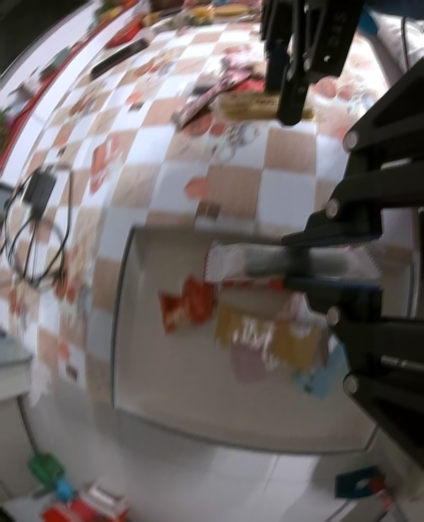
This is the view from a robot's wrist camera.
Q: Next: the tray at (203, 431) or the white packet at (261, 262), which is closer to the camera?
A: The white packet
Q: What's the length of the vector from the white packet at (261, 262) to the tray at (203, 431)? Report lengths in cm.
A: 20.6 cm
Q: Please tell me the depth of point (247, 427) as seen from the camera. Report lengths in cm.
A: 19.3 cm
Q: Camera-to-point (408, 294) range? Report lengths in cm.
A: 15.1 cm
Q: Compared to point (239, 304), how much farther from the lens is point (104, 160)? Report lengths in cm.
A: 7.6 cm
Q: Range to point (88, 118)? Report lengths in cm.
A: 32.5 cm
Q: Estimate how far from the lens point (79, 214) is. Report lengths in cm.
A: 28.7 cm
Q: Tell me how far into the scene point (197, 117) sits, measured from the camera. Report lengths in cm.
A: 26.7 cm
